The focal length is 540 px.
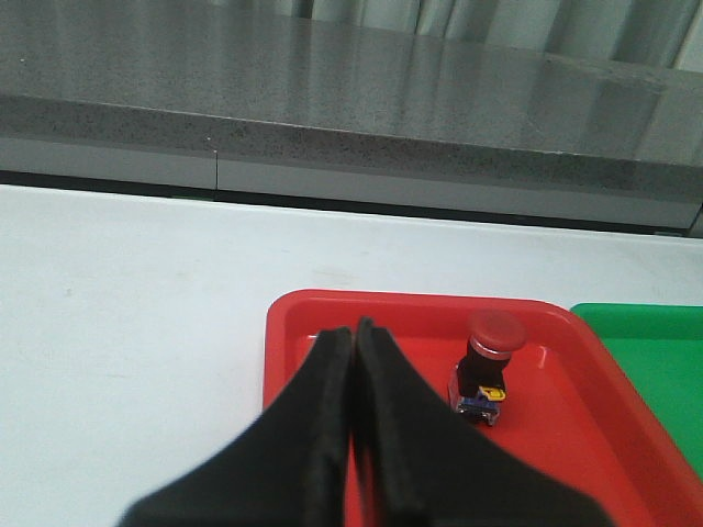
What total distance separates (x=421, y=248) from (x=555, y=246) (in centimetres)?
16.6

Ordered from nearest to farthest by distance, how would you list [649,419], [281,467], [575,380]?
[281,467]
[649,419]
[575,380]

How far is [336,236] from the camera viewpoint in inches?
22.61

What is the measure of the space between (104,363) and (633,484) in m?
0.364

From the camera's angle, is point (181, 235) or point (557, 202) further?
point (557, 202)

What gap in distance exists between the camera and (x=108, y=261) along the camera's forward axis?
47.9 cm

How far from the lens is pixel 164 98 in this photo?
57.2 centimetres

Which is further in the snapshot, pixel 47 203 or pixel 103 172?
pixel 103 172

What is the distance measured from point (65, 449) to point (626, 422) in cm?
36.1

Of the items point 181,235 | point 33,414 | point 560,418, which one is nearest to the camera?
point 33,414

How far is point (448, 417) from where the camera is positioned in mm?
79

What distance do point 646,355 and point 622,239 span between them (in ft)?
0.736

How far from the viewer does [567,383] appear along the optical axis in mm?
425

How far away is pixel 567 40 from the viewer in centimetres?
128.3

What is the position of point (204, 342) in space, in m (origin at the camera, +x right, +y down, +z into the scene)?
(-0.113, 0.079, 0.413)

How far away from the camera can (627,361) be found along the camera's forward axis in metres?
0.461

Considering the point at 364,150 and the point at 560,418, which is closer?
the point at 560,418

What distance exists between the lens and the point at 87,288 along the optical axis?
0.445m

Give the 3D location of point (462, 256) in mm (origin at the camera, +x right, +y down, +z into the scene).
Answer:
(118, 18, 576)

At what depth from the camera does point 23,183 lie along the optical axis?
22.66 inches

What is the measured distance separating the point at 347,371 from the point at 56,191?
560mm

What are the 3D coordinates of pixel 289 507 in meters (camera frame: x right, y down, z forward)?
(-0.007, 0.028, 0.056)

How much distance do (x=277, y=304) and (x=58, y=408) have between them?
0.157 meters
